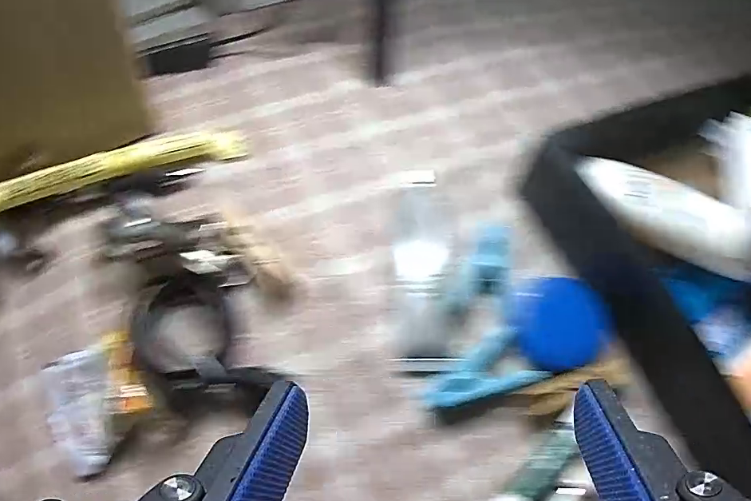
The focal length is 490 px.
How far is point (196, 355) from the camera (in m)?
0.204
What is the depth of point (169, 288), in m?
0.215
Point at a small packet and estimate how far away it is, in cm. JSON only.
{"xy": [81, 419], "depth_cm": 17.4}
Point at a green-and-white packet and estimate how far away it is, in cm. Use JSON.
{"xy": [539, 475], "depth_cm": 19.7}
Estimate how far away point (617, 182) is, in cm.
25.9
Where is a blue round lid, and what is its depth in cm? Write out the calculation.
Location: (559, 324)
Opposite edges: (543, 277), (574, 367)
Apparent span = sqrt((574 - 543)^2 + (367 - 277)^2) = 95 px
Real span ≈ 4.9 cm
Distance from the camera = focal length * real span / apparent span = 490 * 4.9 / 95 = 25.3 cm
